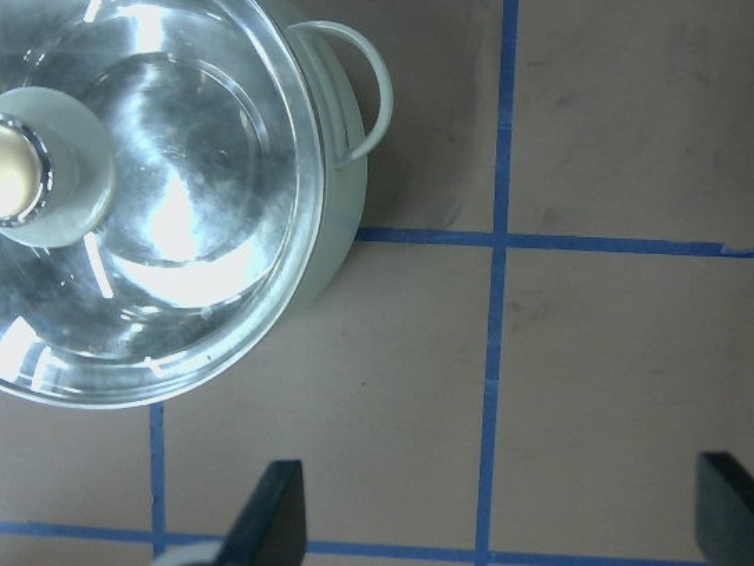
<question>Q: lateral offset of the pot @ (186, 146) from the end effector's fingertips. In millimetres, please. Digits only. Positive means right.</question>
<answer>-174</answer>
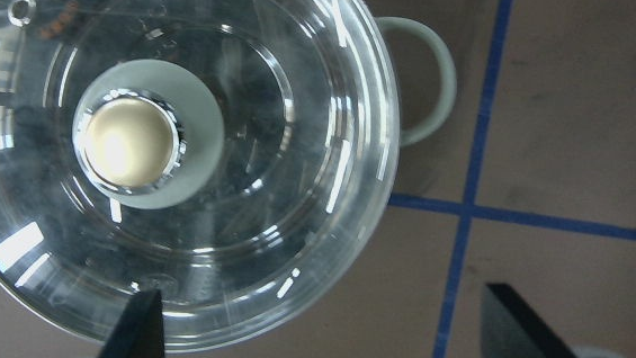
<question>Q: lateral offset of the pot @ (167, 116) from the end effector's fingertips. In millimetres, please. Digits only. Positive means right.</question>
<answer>-58</answer>
